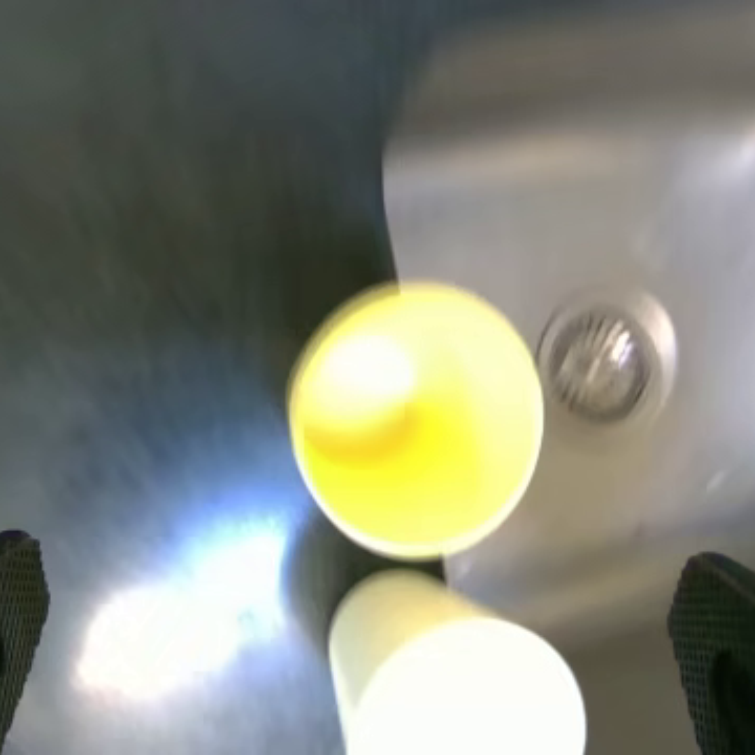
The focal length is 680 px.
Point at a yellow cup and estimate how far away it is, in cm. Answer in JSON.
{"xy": [414, 401], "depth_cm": 26.0}
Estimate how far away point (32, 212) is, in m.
0.24
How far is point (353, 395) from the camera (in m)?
0.26
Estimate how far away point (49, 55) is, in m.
0.24
